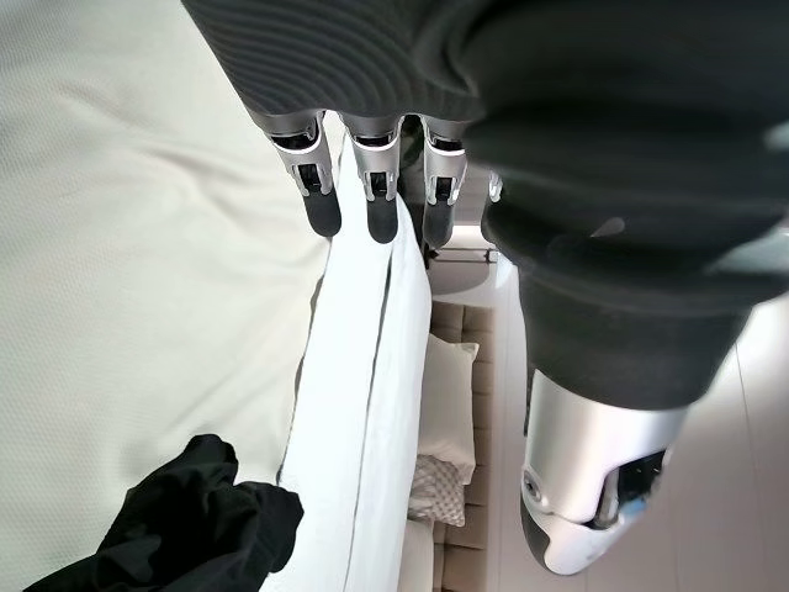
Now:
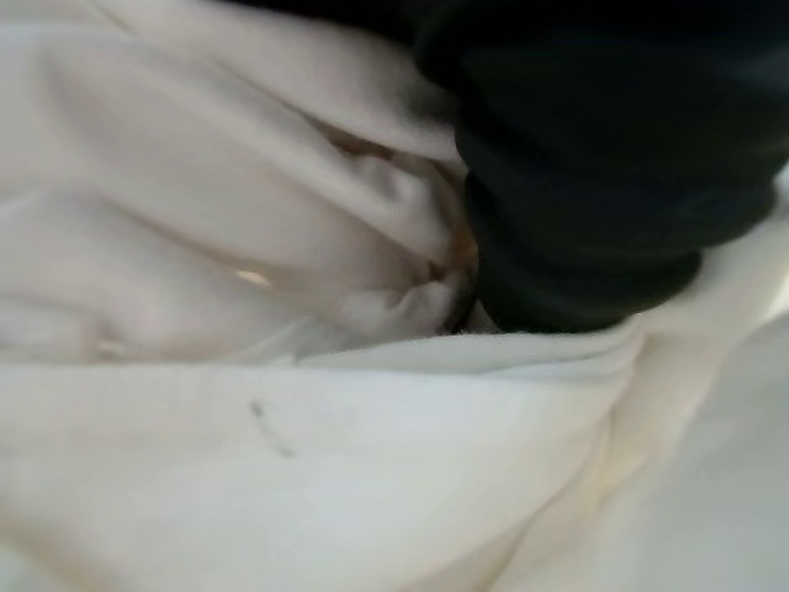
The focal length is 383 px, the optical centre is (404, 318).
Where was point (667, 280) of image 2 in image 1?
moved
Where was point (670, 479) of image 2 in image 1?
out of view
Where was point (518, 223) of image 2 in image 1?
moved
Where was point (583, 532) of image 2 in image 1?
out of view
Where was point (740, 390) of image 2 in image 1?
out of view
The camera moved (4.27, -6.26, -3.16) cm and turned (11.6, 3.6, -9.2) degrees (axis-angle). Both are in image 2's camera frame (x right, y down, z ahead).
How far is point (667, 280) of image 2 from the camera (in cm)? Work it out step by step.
Match in image 1: it moved, so can't triangulate
Depth by eye ≈ 7.5 cm
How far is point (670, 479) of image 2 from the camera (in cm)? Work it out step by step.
Match in image 1: out of view, so can't triangulate
Depth by eye ≈ 14.0 cm
